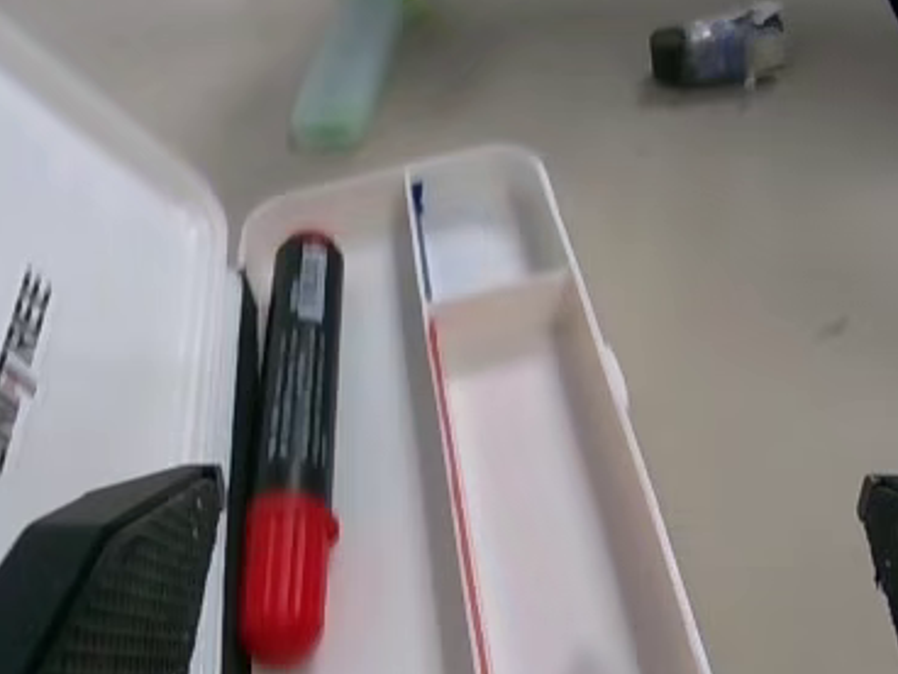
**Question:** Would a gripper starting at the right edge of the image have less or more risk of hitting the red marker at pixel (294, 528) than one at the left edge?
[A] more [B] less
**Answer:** B

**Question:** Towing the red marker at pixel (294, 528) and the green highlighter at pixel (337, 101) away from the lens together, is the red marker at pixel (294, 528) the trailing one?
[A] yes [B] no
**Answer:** A

